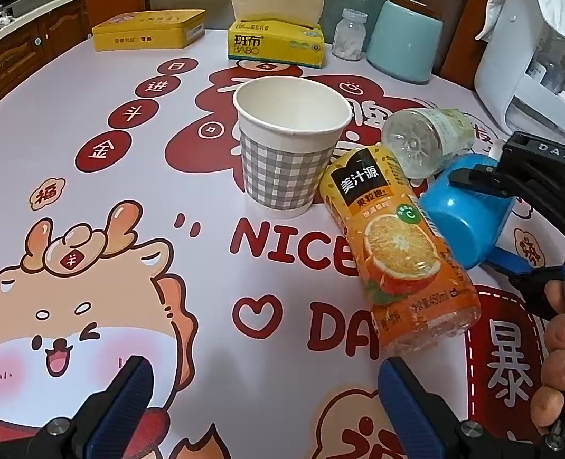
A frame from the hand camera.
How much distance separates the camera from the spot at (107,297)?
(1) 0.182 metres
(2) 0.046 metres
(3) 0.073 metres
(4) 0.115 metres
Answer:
1
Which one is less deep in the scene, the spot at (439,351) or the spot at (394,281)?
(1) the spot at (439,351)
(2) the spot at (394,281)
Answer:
2
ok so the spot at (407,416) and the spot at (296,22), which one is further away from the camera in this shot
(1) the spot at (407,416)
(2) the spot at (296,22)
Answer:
2
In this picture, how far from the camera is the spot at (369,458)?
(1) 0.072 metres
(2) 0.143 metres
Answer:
2
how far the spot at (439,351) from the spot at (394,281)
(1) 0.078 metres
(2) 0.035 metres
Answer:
1
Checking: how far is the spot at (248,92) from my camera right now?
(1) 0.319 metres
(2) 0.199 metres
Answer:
2
